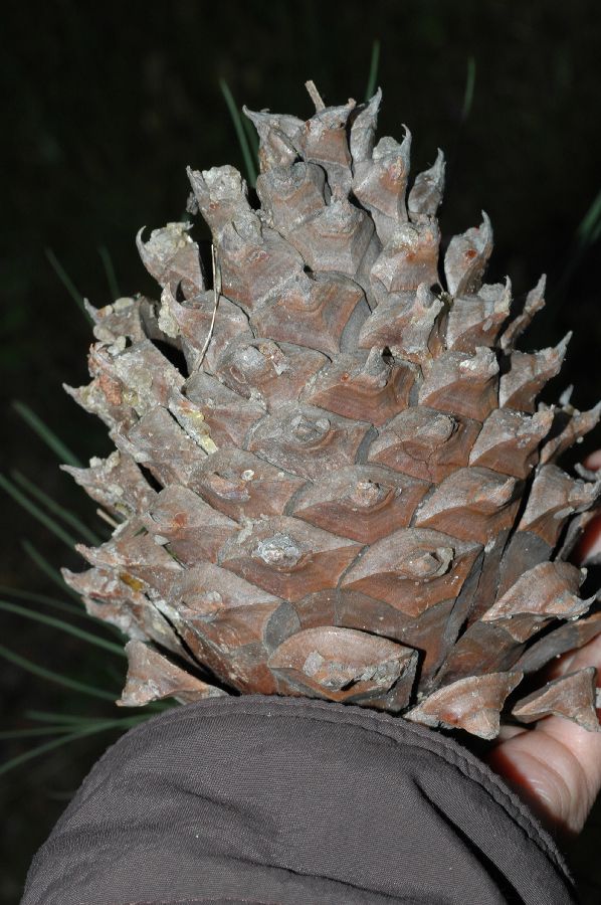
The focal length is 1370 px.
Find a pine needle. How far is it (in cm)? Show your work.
Pixel: (214, 303)
Edge pixels: (199, 366), (214, 245)
Span in the image = √((214 - 199)² + (366 - 245)²) = 122 px
Real span ≈ 3.2 cm
Depth = focal length × real span / span in the image = 1370 × 3.2 / 122 = 35.9 cm
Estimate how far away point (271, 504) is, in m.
0.35
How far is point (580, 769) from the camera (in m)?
0.43
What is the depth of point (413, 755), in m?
0.36
